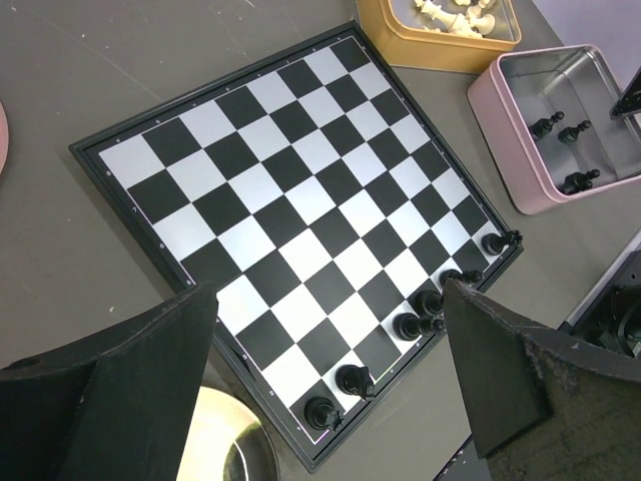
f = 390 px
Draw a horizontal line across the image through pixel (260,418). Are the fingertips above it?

Yes.

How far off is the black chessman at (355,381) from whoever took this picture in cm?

Close to 31cm.

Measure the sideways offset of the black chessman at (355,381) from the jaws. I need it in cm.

Roughly 2cm right.

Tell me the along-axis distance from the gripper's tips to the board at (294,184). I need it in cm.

Roughly 18cm.

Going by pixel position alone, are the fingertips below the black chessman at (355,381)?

No.

